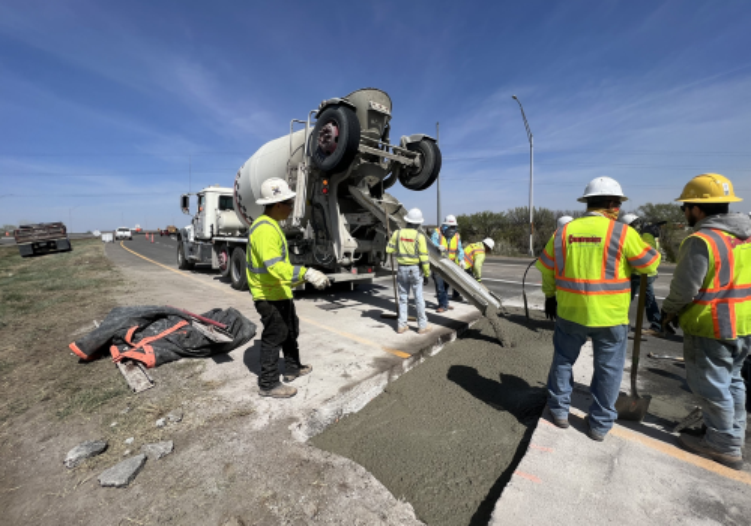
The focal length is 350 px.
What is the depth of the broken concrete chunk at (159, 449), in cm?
234.4
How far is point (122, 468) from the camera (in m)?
2.117
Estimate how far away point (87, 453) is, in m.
2.326
